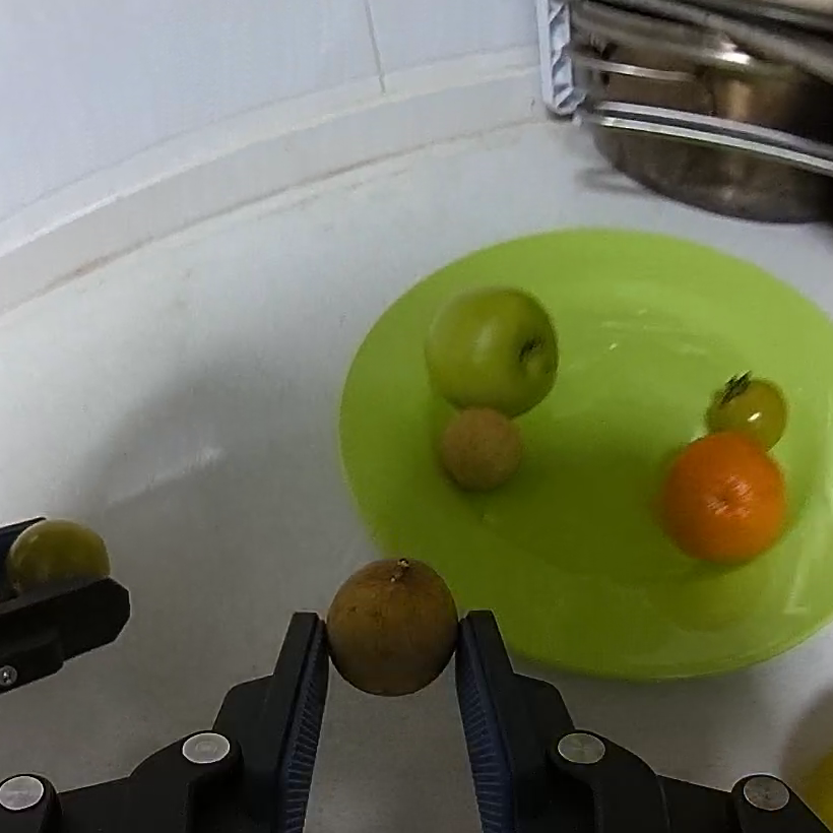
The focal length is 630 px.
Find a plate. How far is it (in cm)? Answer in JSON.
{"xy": [582, 580], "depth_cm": 18.8}
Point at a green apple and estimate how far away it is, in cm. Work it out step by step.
Position in the image: (492, 342)
Edges: (426, 352), (557, 352)
Apparent size = 557 - 426 = 131 px
Actual size: about 4.8 cm
Distance = focal length * actual size / apparent size = 630 * 4.8 / 131 = 23.1 cm
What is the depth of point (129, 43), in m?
0.309
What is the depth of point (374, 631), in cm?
10.8
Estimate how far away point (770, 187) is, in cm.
28.9
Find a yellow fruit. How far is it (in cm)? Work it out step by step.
Position in the image: (481, 447)
Edges: (451, 478), (510, 418)
Apparent size = sqrt((510 - 451)^2 + (478 - 418)^2) = 84 px
Actual size: about 2.9 cm
Distance = focal length * actual size / apparent size = 630 * 2.9 / 84 = 21.8 cm
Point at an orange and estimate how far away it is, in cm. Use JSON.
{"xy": [723, 502], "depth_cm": 16.8}
